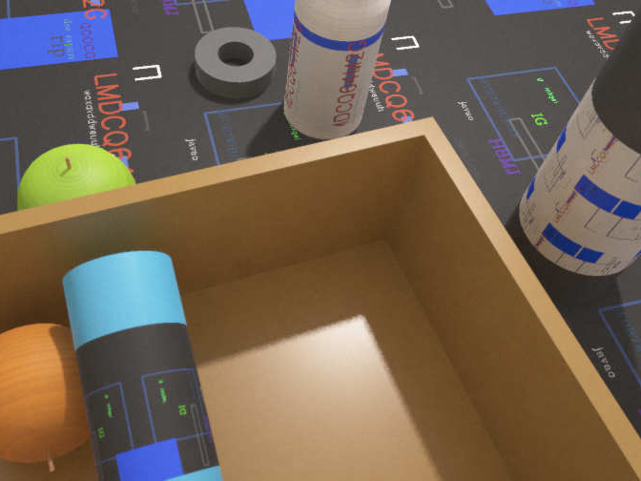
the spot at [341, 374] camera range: 45 cm
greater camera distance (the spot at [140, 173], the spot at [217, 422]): the spot at [140, 173]
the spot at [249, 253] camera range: 46 cm
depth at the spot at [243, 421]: 42 cm
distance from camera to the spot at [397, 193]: 46 cm
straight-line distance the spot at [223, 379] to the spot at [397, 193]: 17 cm
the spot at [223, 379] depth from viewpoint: 44 cm
